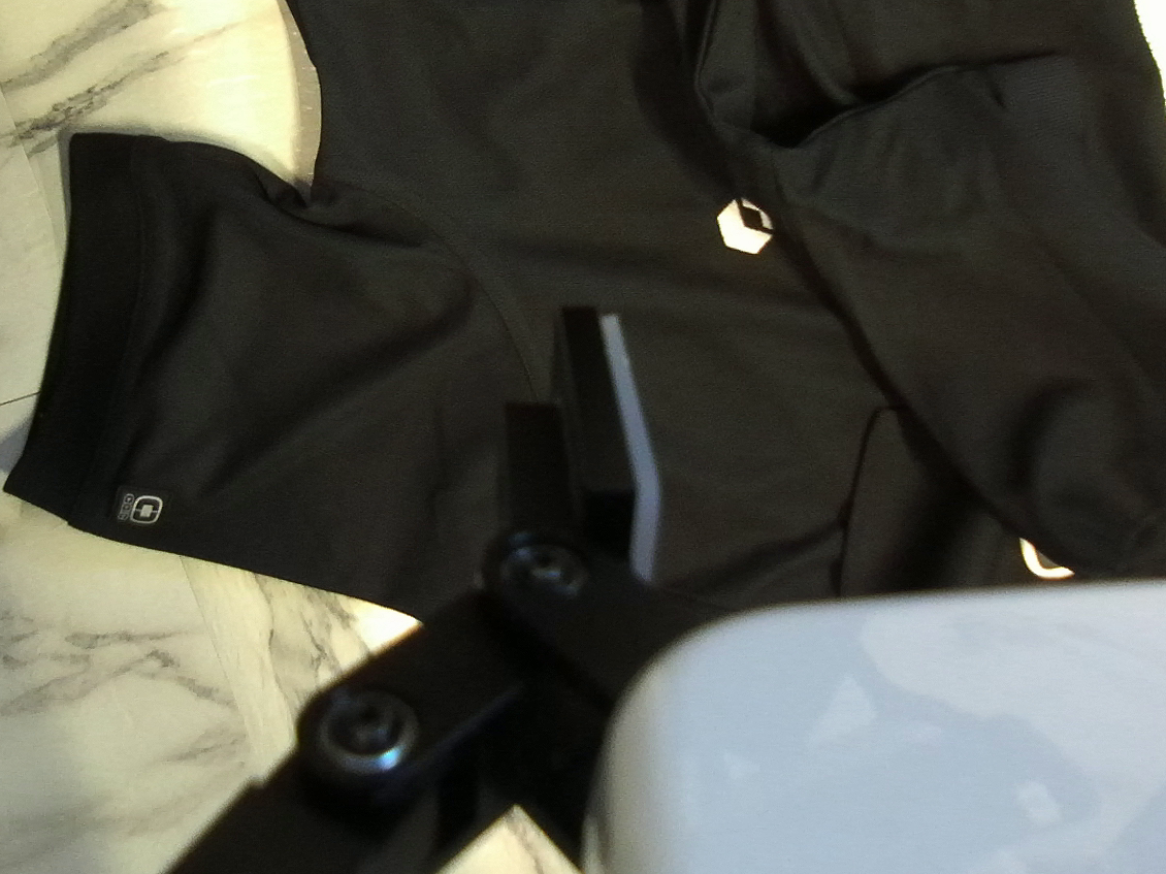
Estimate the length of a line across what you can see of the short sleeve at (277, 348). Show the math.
True size ≈ 15.1 cm
Edge pixels: (224, 563), (314, 206)
Size in pixels = √((314 - 224)² + (563 - 206)²) = 368 px
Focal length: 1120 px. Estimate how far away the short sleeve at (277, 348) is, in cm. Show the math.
Depth = focal length × true size / size in pixels = 1120 × 15.1 / 368 = 46.0 cm
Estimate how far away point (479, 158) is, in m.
0.421
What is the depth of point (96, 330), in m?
0.441
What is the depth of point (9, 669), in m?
0.482
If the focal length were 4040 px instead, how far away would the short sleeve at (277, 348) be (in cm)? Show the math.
Depth = focal length × true size / size in pixels = 4040 × 15.1 / 368 = 165.8 cm
